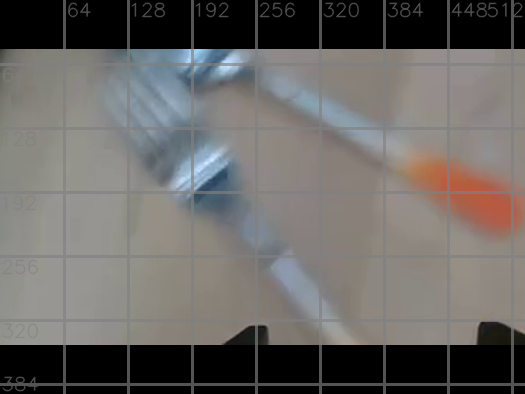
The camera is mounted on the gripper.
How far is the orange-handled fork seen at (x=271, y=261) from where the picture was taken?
20.1 cm
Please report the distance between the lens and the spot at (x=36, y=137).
20.4 cm
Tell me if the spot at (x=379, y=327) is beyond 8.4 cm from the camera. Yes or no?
yes
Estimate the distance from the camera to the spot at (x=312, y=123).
21.3 cm
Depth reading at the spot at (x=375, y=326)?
19.8 cm
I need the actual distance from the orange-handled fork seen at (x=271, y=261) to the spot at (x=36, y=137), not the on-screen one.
9.9 cm
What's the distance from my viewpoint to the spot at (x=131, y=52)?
20.7 cm
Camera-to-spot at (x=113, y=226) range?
20.0 cm
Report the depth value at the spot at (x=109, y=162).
20.4 cm
